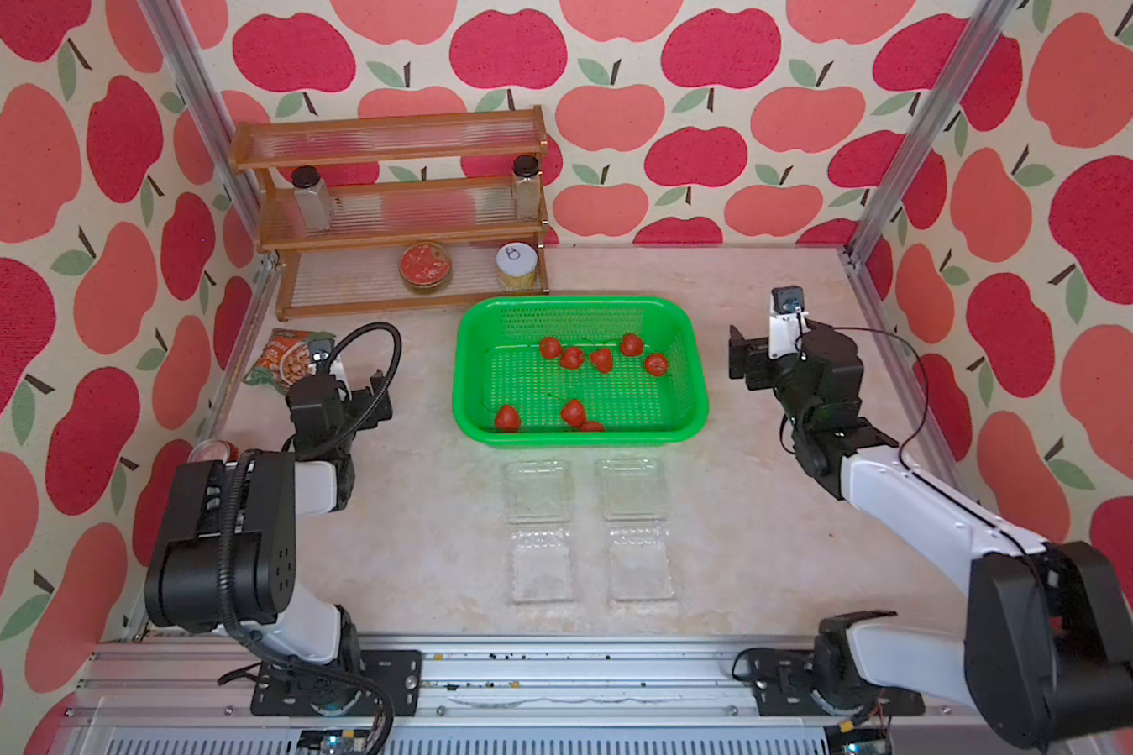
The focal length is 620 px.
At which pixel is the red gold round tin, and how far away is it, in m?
(425, 267), 1.138 m
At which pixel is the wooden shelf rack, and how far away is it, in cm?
(359, 214), 116.8 cm
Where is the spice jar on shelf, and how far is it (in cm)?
(527, 178), 100.2 cm
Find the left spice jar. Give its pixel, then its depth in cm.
(308, 183), 98.3 cm
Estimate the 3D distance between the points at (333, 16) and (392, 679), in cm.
91.9
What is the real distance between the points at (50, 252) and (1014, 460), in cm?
122.3
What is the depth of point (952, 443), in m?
1.003
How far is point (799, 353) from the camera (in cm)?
69.6
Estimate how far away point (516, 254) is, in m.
1.128
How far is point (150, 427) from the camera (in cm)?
88.6
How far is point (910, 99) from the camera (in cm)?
102.4
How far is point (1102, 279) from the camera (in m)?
0.734
